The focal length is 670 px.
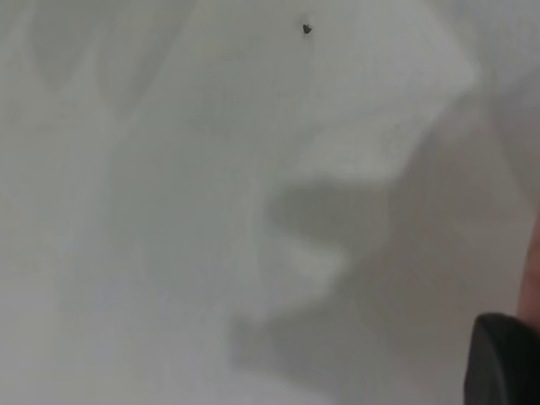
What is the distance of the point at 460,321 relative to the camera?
1.079 ft

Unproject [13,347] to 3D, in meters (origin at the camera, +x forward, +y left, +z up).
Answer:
(0.347, 0.132, -0.075)

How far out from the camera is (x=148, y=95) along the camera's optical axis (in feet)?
1.13

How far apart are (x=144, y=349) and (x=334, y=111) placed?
0.15 m

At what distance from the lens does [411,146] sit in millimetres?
333

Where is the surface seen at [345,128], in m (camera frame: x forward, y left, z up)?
(0.336, -0.038, 0.037)

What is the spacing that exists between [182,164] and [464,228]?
14.5 cm

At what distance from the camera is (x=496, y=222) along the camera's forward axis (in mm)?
329

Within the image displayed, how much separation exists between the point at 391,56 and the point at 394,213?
0.258ft

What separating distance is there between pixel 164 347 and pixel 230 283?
47mm

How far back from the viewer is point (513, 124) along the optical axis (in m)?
0.33

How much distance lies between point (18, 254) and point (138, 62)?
0.12 m

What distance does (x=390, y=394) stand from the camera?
0.33m

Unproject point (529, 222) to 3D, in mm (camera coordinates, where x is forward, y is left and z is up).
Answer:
(328, -127, -10)

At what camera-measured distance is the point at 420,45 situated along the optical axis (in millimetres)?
335

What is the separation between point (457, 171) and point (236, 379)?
0.498 feet

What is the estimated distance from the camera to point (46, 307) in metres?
0.35

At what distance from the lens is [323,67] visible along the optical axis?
338 millimetres
